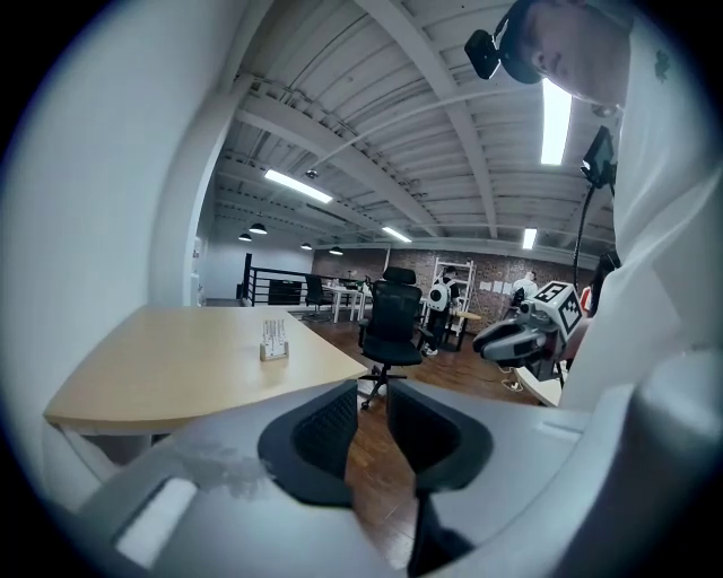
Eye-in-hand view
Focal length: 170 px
1. Compute the depth of the spot @ (271,340) in camera coordinates. Measure in m.
0.54
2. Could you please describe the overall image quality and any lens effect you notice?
Fisheye distortion with dark corners.
3. Next: depth of the surface at (353,225) minus depth of the surface at (337,303). Measure in m.
1.60
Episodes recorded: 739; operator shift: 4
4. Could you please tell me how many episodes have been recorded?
739 episodes
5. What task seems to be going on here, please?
Someone seems to be using hand-held grippers near a table with a small rack on it, though the exact task isn't clear.
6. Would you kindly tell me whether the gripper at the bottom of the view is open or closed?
The gripper is open, with a gap between its two black fingers.
